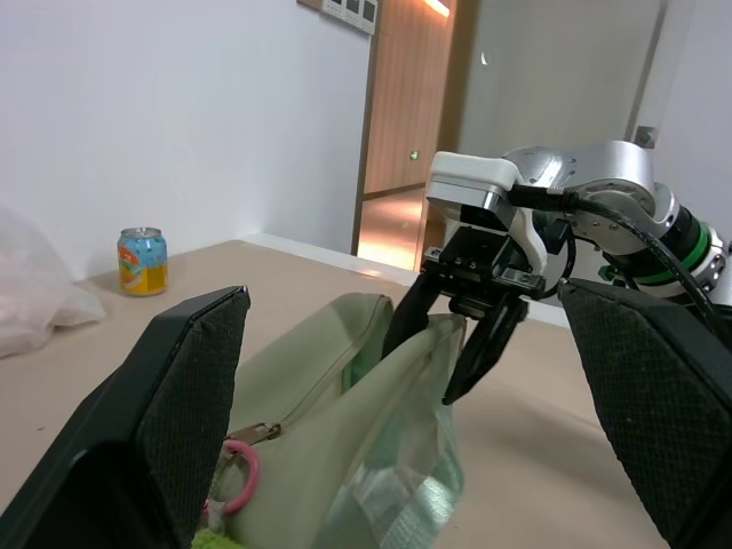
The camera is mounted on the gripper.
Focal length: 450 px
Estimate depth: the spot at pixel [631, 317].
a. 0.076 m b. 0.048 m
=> a
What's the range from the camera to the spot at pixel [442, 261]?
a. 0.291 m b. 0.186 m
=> a
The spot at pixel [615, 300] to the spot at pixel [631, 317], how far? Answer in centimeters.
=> 0.6 cm.
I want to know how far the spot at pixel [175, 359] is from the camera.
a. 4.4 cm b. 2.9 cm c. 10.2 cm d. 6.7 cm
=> d
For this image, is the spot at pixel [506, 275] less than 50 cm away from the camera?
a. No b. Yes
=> b
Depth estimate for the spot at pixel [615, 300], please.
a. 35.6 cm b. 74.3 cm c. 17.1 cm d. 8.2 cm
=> d
